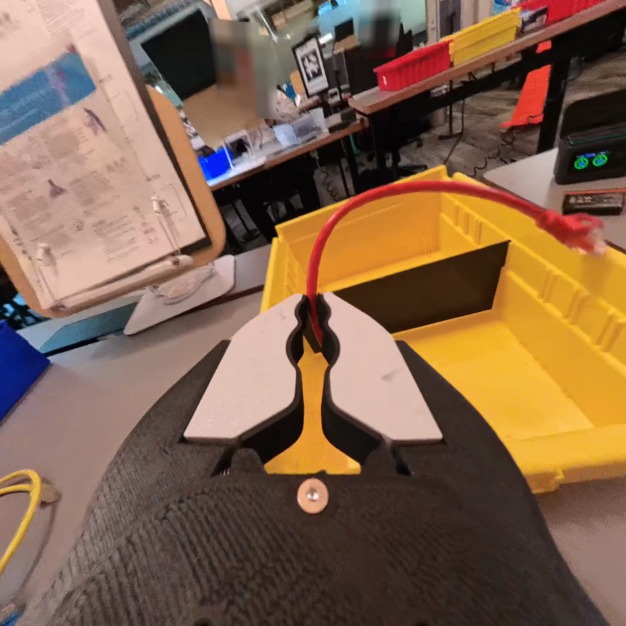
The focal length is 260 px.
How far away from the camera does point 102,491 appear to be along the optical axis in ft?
0.180

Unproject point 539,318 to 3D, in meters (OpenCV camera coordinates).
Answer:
(0.170, 0.004, 0.197)

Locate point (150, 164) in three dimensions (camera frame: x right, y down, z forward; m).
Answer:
(-0.222, -0.202, 0.358)

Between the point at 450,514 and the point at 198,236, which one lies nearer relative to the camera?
the point at 450,514

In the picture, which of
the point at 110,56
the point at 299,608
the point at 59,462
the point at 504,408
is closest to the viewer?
the point at 299,608

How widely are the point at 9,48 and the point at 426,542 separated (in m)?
0.638

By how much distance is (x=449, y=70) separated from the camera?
120.3 cm

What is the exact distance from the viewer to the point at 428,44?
3882mm

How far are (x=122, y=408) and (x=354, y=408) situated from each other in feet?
1.272

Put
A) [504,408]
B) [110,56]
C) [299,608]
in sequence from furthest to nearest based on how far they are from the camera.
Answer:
[110,56]
[504,408]
[299,608]

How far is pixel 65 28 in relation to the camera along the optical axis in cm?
33.2

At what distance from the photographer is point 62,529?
245 mm

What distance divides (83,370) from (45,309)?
0.371 ft

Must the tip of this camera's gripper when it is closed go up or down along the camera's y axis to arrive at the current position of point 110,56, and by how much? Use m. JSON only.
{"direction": "up", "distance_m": 0.317}

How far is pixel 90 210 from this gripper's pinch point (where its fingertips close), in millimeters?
414

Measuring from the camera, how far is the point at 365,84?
7.022ft

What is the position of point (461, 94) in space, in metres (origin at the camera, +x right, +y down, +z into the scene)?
(0.740, -1.091, 1.311)

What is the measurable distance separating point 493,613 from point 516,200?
6.14 inches

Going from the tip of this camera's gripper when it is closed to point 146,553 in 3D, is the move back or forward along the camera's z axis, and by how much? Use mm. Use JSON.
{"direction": "back", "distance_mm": 102}

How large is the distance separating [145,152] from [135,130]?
2.7 cm

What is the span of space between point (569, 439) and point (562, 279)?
10.1 centimetres

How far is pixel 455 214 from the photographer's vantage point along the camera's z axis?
0.288 metres

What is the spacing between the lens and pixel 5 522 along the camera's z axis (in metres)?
0.271

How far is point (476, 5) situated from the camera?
4.385 meters

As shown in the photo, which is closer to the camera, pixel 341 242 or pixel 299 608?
pixel 299 608

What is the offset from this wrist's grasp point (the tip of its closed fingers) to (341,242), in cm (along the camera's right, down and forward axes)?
(3.8, -8.6, 20.4)
